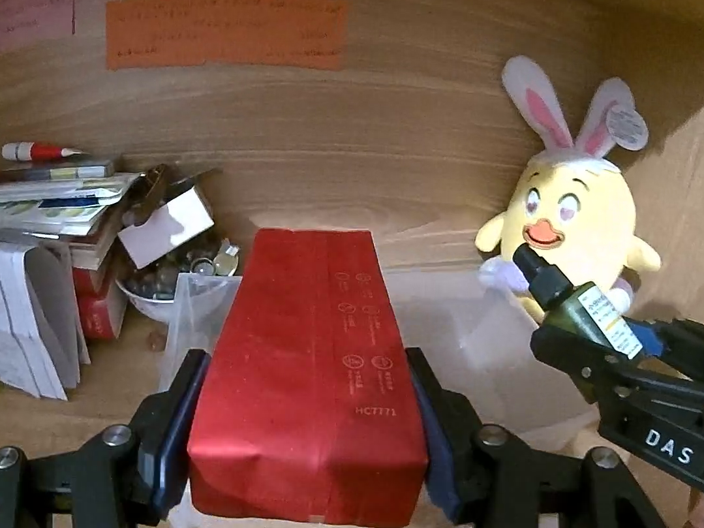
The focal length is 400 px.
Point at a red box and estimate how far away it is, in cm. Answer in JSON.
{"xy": [307, 425], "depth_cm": 8.5}
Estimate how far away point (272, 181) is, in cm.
37.5
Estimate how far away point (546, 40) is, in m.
0.330
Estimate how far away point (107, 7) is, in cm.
25.9
